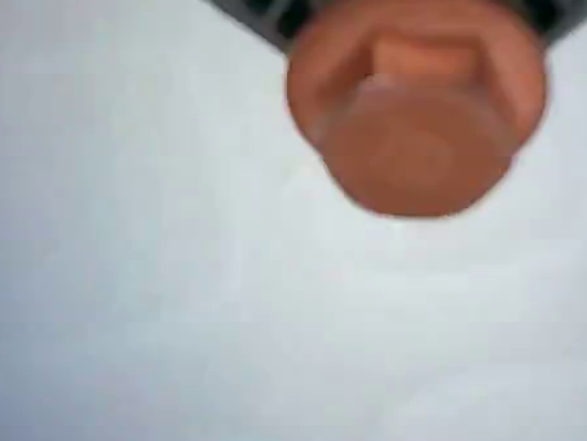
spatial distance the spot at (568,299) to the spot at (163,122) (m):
0.18
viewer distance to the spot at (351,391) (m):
0.25
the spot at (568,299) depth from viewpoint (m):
0.24
